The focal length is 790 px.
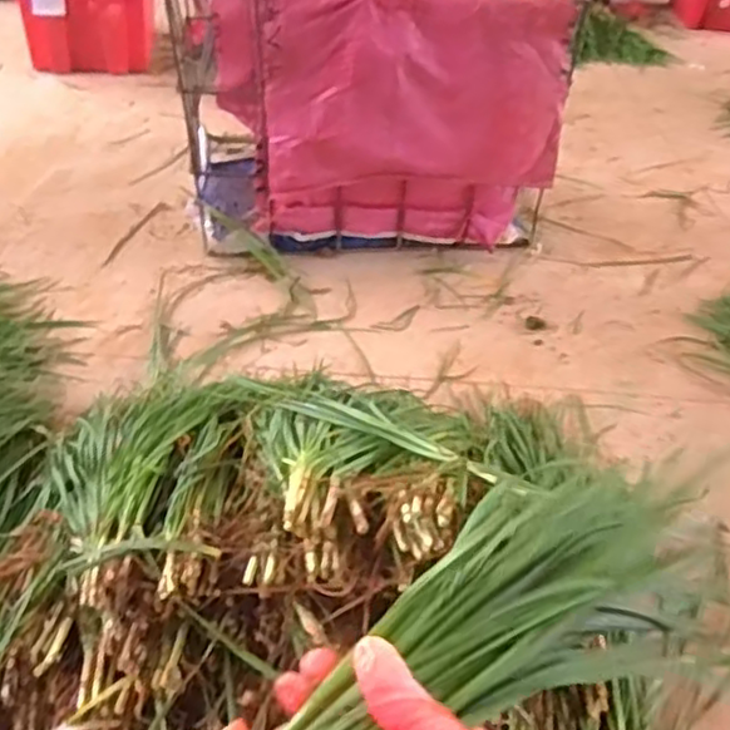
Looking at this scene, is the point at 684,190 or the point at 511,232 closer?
the point at 511,232

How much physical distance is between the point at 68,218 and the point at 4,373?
22.50 inches

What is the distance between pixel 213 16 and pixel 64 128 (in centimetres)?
58.1

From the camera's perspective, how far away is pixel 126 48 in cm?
247.0

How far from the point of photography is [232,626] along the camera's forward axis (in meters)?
0.78

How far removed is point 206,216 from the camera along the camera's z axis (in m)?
1.56

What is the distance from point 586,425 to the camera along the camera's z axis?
1.30m

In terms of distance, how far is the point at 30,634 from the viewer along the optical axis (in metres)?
0.79

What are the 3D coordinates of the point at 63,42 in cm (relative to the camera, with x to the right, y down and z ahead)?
(-93.2, -99.7, 237.5)

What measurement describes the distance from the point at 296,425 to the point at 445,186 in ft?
3.05

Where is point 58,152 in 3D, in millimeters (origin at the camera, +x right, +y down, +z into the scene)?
(-786, -545, 1986)

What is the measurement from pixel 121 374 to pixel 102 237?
0.47 meters

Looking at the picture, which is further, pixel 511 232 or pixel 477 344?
pixel 511 232

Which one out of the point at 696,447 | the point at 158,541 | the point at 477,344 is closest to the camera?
the point at 158,541

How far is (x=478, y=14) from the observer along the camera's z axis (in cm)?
138.5

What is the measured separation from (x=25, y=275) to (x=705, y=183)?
171.1 cm

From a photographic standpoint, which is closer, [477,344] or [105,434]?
[105,434]

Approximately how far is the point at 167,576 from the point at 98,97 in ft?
6.59

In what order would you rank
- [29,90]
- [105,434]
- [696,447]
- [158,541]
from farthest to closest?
[29,90], [696,447], [105,434], [158,541]

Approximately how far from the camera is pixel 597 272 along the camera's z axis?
1.71 metres

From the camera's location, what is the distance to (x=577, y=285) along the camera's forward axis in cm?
166.3

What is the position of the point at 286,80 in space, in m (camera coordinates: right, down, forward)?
(-0.142, -0.515, 1.402)

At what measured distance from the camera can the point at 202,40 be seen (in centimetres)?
190.3
